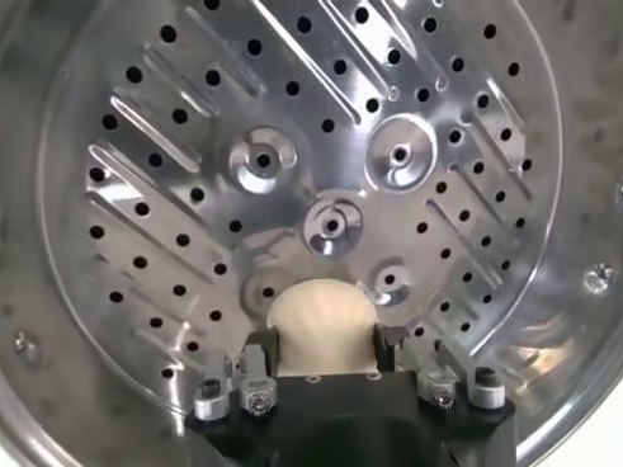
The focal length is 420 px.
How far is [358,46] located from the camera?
197mm

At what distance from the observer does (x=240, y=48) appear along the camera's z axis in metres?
0.184

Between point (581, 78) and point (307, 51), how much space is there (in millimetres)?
132

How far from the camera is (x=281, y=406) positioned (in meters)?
0.146

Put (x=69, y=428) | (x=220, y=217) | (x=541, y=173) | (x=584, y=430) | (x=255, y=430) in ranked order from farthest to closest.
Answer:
(x=584, y=430) > (x=541, y=173) > (x=220, y=217) > (x=69, y=428) > (x=255, y=430)

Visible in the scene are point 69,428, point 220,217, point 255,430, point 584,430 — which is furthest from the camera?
point 584,430

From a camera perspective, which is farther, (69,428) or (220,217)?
(220,217)

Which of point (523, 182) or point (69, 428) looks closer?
point (69, 428)

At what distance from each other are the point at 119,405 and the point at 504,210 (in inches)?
9.30

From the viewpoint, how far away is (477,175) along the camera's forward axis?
0.235m

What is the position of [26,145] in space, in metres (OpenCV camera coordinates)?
(-0.113, -0.035, 0.163)

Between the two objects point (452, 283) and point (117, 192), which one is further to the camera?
point (452, 283)

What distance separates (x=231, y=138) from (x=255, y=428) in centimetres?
12.6

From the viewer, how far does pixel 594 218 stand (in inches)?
8.89

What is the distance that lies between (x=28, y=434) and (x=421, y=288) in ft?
0.672

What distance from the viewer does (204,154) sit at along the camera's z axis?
0.197 metres

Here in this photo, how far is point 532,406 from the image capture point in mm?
223

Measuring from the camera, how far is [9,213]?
0.525ft

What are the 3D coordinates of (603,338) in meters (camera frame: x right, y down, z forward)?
(0.149, 0.053, 0.212)

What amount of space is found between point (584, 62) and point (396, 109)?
87 mm

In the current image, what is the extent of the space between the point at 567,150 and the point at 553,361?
0.116 m

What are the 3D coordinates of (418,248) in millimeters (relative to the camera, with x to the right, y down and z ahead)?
(62, 8, 243)

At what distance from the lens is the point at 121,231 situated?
19.9 cm
